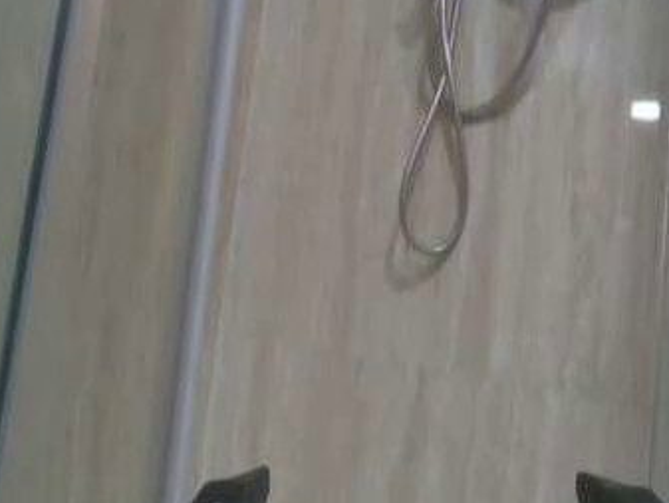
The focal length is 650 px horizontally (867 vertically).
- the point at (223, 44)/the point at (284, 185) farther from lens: the point at (284, 185)
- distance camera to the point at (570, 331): 1.070 metres
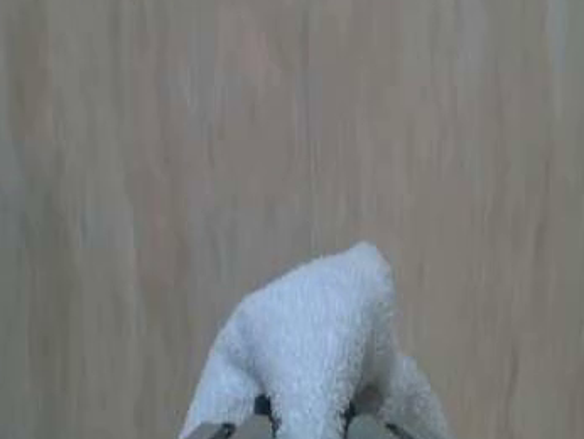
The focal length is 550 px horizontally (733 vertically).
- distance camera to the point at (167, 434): 0.328 metres
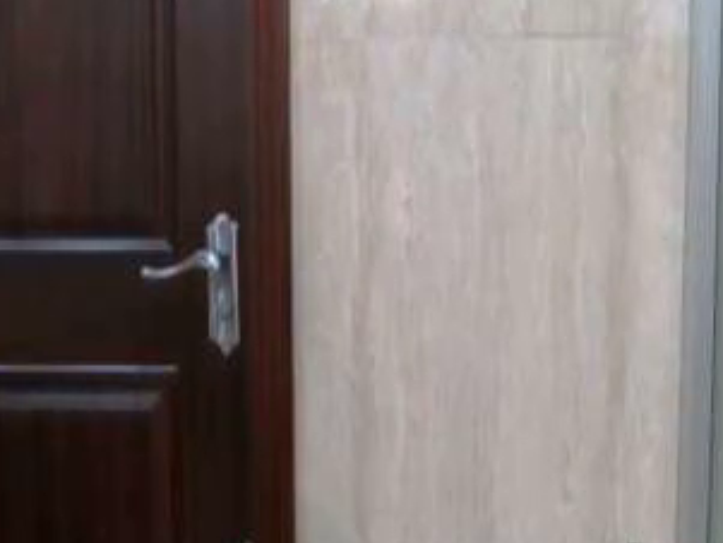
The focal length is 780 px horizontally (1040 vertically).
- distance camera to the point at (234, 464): 1.157 metres
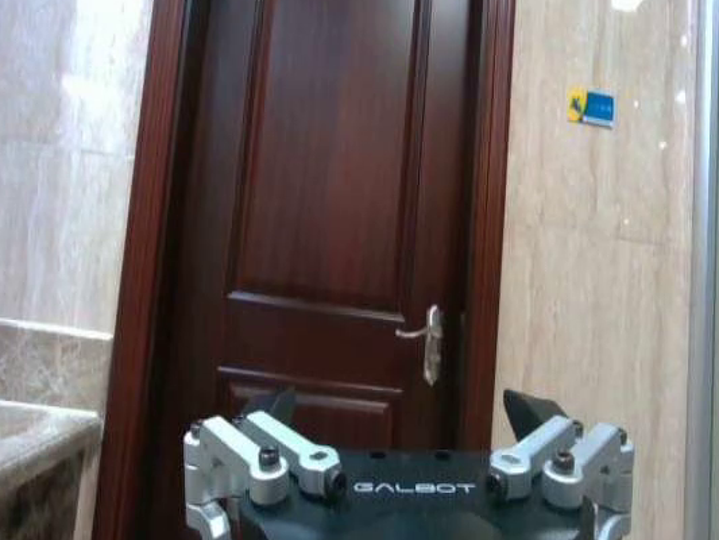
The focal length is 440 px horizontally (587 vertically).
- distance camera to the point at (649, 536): 1.015 metres
